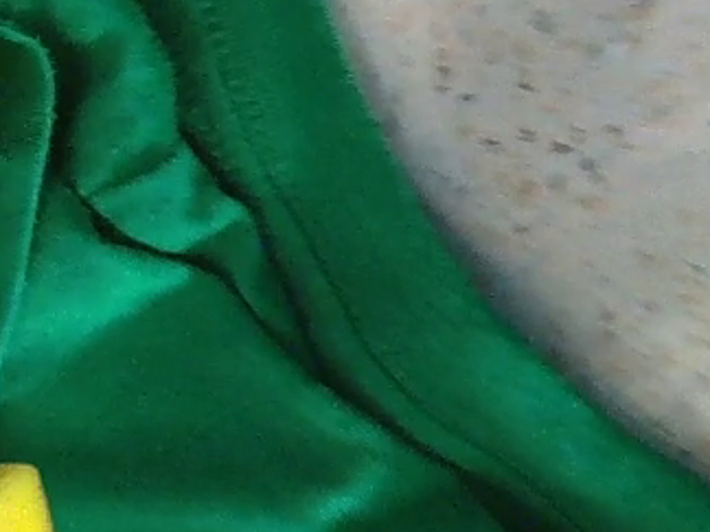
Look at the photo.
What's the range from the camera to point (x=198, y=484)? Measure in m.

0.138 metres

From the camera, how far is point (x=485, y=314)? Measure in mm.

130 millimetres

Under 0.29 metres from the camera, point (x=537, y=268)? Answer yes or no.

Yes

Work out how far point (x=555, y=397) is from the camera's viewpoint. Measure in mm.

131 millimetres

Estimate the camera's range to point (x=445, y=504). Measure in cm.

13.7 centimetres

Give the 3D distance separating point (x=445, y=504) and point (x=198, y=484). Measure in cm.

3.9 centimetres

